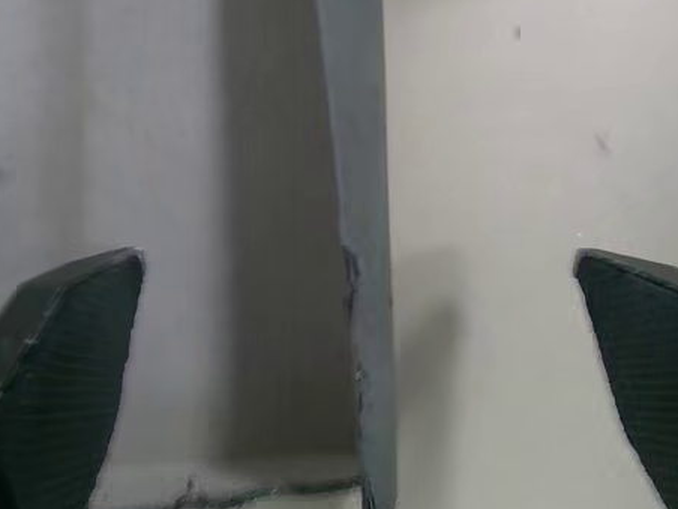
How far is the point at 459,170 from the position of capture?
130mm

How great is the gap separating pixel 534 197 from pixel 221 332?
7.3cm

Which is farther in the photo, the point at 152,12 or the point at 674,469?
the point at 152,12

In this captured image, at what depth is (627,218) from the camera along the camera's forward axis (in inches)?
5.17

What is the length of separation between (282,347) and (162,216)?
3.8 cm

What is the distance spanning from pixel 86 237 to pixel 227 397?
0.149 feet

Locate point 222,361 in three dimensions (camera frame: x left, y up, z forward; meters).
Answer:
(0.024, -0.022, 0.124)

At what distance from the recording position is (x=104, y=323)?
8.3 centimetres

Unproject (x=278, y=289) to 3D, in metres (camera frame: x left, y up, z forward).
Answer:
(0.013, -0.007, 0.126)

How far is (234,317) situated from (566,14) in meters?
0.10

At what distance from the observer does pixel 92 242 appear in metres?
0.12

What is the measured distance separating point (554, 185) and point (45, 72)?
0.12 metres

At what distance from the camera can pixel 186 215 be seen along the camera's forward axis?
12.6 centimetres

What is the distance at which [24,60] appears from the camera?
125 mm

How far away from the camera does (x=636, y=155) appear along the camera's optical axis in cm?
13.3

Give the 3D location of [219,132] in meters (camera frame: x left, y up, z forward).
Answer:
(0.026, 0.027, 0.127)

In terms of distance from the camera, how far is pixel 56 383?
0.07 m

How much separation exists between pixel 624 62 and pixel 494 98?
3.1 centimetres

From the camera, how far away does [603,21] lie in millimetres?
134

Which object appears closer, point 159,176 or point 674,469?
point 674,469

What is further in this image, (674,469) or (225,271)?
(225,271)
